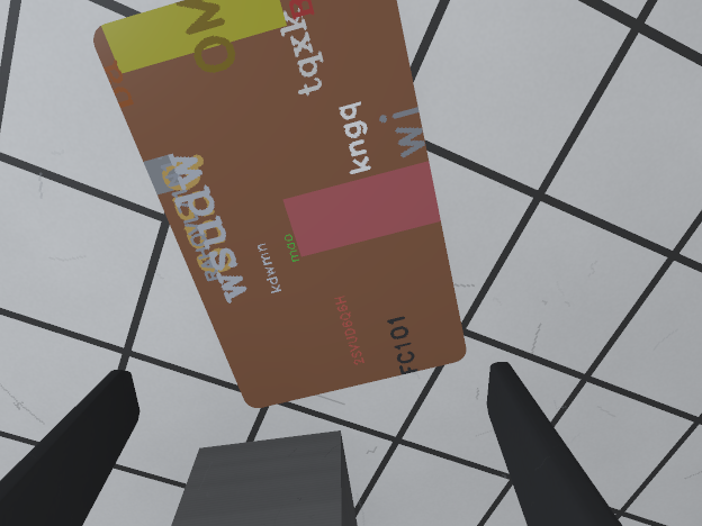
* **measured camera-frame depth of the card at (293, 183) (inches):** 3.8
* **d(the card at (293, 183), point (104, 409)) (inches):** 2.2
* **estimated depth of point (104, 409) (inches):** 3.5
